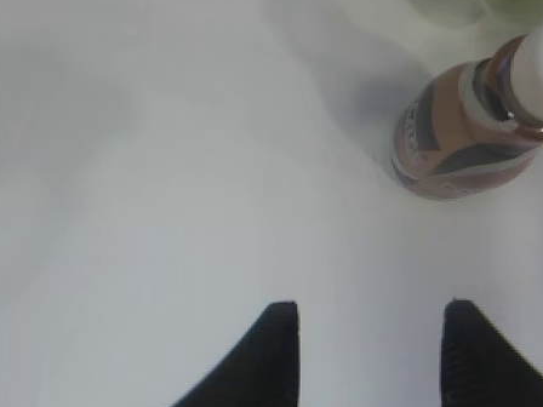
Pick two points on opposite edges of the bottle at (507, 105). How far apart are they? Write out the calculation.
True size ≈ 4.3 cm
Edge pixels: (485, 60), (533, 156)
Size in the image = sqrt((533 - 485)^2 + (156 - 60)^2) = 107 px
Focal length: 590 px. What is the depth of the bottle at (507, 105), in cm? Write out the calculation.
Distance = focal length * true size / size in the image = 590 * 4.3 / 107 = 23.7 cm
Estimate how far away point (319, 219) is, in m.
0.331
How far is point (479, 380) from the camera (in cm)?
8.8
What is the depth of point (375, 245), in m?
0.334
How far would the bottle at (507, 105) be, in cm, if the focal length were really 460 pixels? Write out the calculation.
Distance = focal length * true size / size in the image = 460 * 4.3 / 107 = 18.5 cm
